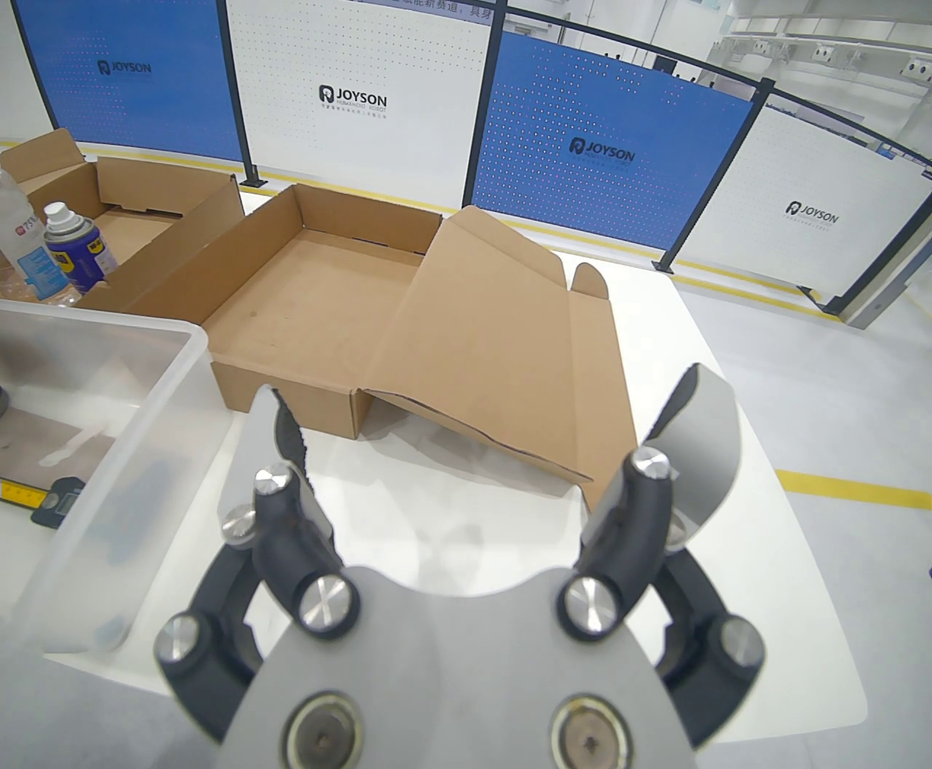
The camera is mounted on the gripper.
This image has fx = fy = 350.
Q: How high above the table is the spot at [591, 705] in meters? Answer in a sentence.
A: It's 0.219 meters up.
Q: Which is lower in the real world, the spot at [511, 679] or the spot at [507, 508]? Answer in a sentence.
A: It's the spot at [507, 508].
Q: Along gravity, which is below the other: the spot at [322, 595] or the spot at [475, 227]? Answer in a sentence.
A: It's the spot at [475, 227].
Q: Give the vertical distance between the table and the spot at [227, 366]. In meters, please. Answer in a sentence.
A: It's 0.065 meters up.
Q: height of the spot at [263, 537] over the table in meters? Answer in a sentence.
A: Its height is 0.202 meters.
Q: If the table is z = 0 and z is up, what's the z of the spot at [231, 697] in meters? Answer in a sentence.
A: Its height is 0.198 meters.
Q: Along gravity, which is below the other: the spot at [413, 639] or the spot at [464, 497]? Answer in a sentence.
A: The spot at [464, 497] is lower.
